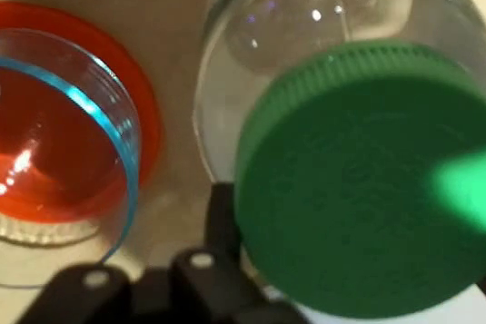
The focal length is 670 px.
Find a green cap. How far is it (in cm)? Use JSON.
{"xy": [381, 192], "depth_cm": 12.9}
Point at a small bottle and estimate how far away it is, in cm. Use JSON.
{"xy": [352, 126], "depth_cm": 12.4}
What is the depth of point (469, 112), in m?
0.123
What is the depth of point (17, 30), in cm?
37.3
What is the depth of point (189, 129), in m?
0.423
